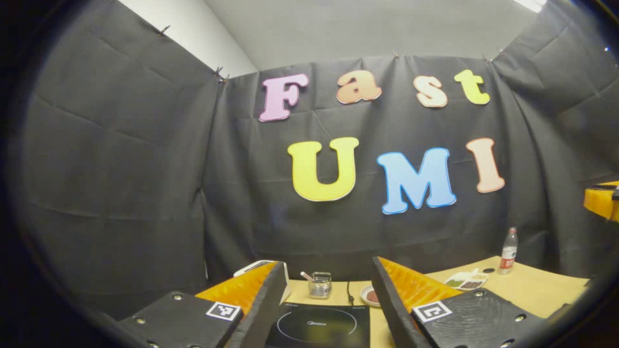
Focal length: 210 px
Operator: The surface at 315,47 is less than 30 in from camera, true?
Robot: nope
Operator: Distance of the surface at 331,287 from the lens? Use inches.
Robot: 31.4 in
Operator: Tell me the distance from the viewpoint to the surface at 336,268. Use inches.
Robot: 35.1 in
Operator: Find the distance between the surface at 308,249 and the camera. Use inches.
Robot: 36.9 in
